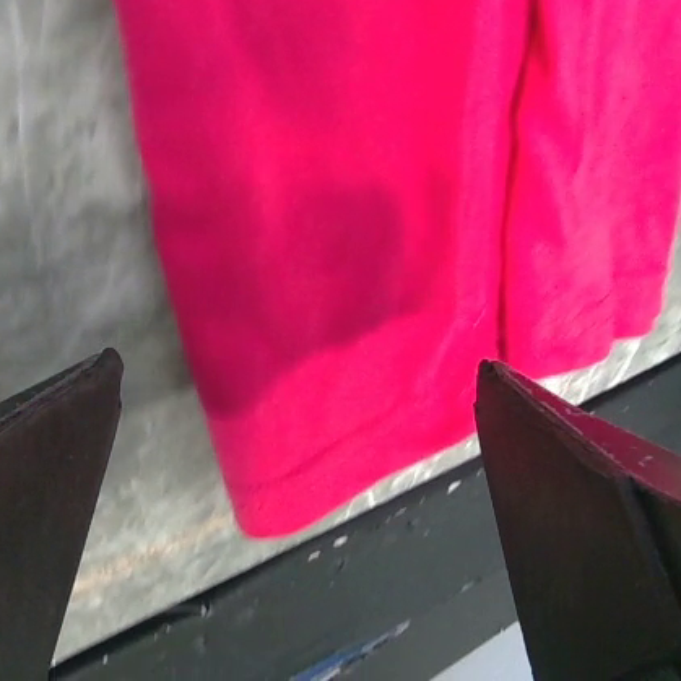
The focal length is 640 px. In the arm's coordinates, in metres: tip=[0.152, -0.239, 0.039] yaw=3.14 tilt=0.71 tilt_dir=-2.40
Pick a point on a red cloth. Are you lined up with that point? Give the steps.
Red cloth: pixel (415, 111)
Where the gripper would land if lowered straight down: (258, 336)
Gap right in the picture ≈ 0.047 m
Gap up in the picture ≈ 0.053 m
Picture right, in the arm's axes = (cos(yaw), sin(yaw)) = (cos(3.14), sin(3.14)) = (-1.000, 0.002)
Picture up, in the arm's axes = (-sin(yaw), cos(yaw)) = (-0.002, -1.000)
Move = gap right × picture right + gap up × picture up = 0.047 × (-1.000, 0.002) + 0.053 × (-0.002, -1.000) = (-0.047, -0.053) m
Target = tip + move = (0.152, -0.239) + (-0.047, -0.053) = (0.105, -0.292) m
Distance to move = √((-0.047)² + (-0.053)²) = 0.071 m
Lined up (within 0.02 m)? 0.071 ≥ 0.02, so no
